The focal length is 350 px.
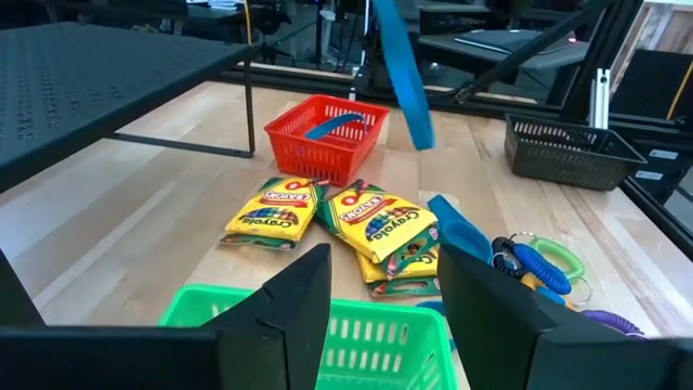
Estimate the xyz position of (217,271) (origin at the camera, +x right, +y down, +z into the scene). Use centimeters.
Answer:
(-10.6, 5.9, 28.1)

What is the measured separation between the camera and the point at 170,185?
1.218 ft

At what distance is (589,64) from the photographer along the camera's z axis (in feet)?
1.876

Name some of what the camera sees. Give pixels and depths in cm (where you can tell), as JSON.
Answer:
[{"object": "red tray", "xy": [330, 125], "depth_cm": 46.7}, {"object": "blue cord", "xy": [402, 76]}]

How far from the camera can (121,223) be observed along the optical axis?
316 millimetres

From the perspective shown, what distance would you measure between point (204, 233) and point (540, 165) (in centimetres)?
40.4

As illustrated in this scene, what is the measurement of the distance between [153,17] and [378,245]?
166.3cm

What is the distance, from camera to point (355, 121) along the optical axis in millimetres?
467

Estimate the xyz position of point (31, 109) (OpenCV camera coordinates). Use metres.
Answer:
(-0.170, -0.047, 0.186)

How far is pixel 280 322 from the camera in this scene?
0.199ft

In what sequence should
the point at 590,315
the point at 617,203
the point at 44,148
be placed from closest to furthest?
the point at 44,148
the point at 590,315
the point at 617,203

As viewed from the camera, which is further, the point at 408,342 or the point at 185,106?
the point at 185,106

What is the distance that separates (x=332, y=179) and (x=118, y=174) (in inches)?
9.20

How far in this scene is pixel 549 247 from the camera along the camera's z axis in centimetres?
33.6

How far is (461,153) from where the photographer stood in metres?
0.503

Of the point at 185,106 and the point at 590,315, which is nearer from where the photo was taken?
the point at 590,315

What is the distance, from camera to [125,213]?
0.327 metres

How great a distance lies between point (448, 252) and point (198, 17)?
1644mm
